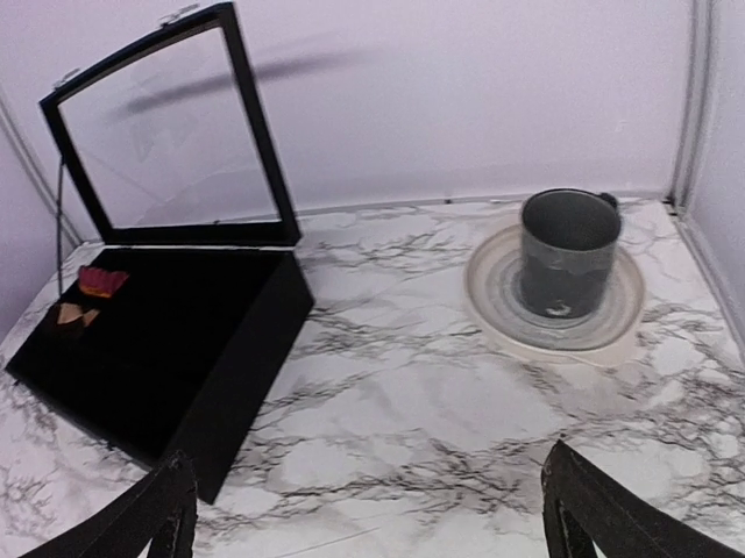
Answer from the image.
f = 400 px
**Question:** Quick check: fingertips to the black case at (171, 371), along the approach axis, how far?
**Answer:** 21.1 cm.

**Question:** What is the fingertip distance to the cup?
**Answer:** 32.7 cm.

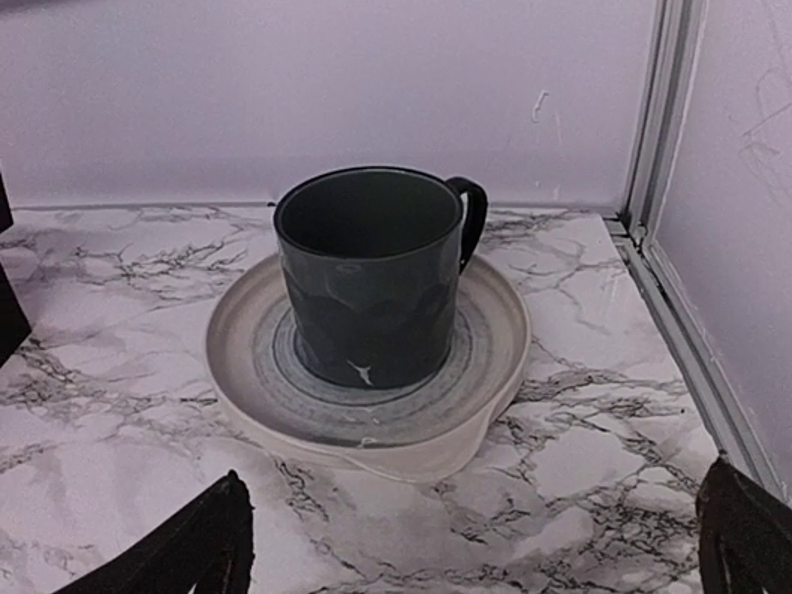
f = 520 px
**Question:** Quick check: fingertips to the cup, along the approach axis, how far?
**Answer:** 12.6 cm.

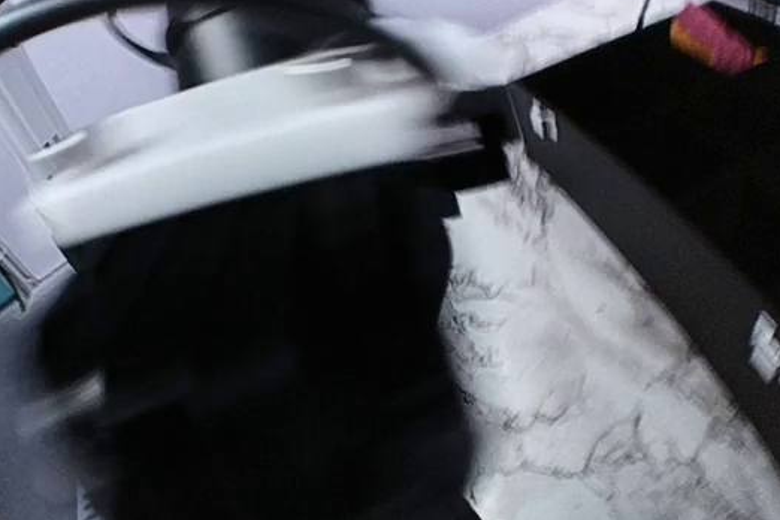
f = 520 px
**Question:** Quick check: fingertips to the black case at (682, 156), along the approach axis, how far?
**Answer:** 20.6 cm.

